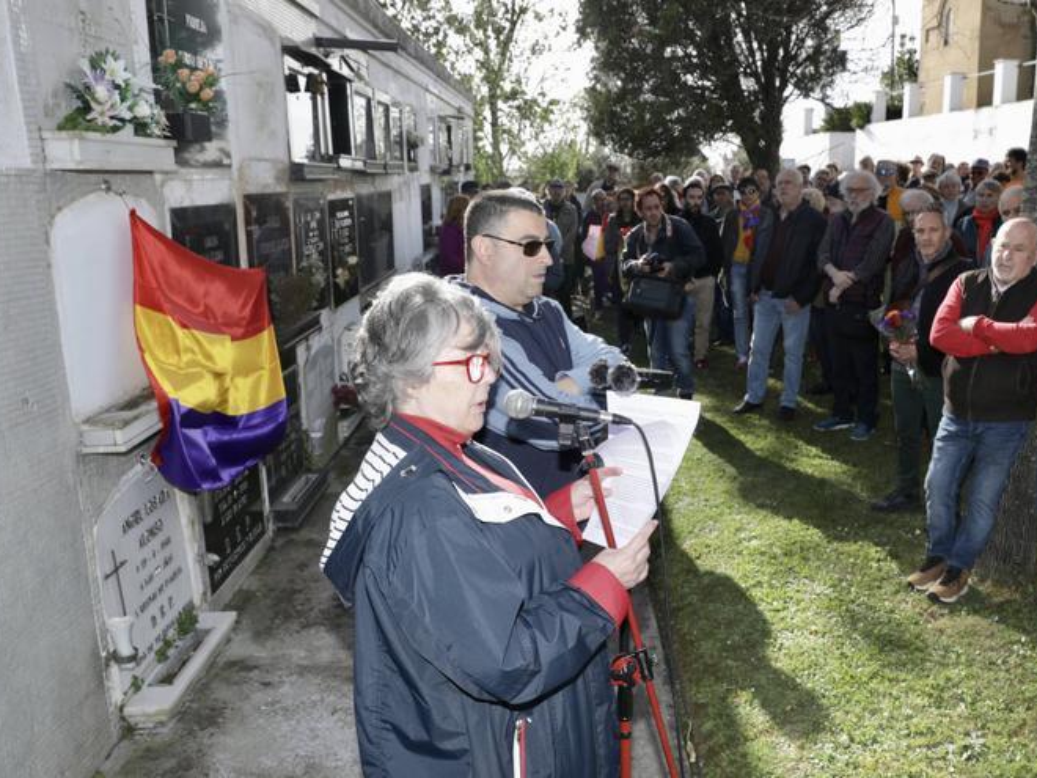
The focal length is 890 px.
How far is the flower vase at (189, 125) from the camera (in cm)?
429.7
